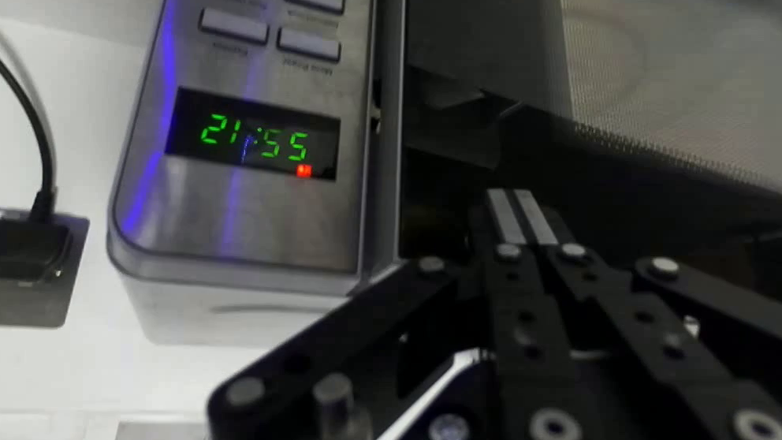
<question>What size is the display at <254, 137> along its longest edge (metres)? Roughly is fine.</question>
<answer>I'd say 0.05 m.</answer>
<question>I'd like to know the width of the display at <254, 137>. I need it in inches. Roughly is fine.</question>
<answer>Somewhere near 1 in.</answer>
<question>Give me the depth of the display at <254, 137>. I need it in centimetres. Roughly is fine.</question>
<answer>Estimated at 18 cm.</answer>
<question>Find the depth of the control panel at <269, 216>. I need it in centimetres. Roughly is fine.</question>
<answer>About 17 cm from the camera.</answer>
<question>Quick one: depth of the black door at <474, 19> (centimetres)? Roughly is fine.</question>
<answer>Its depth is about 21 cm.</answer>
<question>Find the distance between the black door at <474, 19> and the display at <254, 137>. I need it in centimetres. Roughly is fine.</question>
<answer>About 10 cm apart.</answer>
